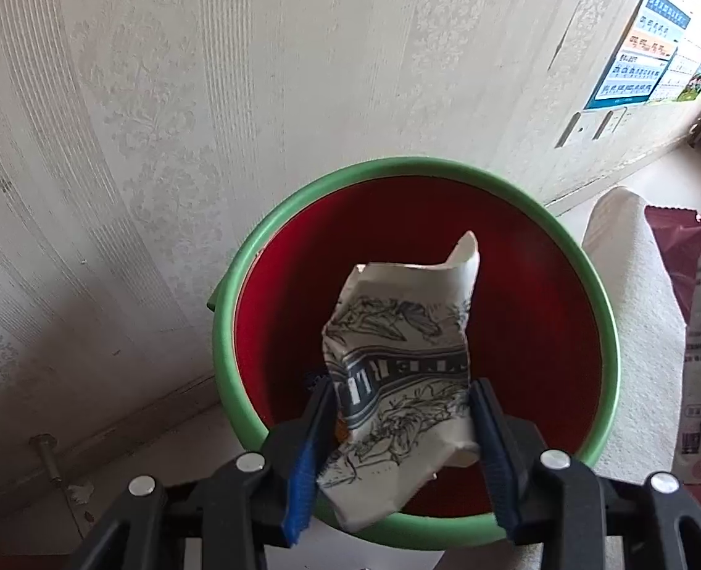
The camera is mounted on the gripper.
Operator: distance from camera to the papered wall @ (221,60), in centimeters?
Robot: 22.0 cm
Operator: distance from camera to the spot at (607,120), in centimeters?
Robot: 64.5 cm
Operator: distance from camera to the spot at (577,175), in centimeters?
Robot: 82.4 cm
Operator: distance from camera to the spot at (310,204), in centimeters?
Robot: 25.2 cm
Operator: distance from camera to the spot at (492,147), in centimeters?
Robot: 50.5 cm
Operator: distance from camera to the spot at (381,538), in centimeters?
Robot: 13.0 cm
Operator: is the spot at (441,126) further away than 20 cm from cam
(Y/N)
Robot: Y
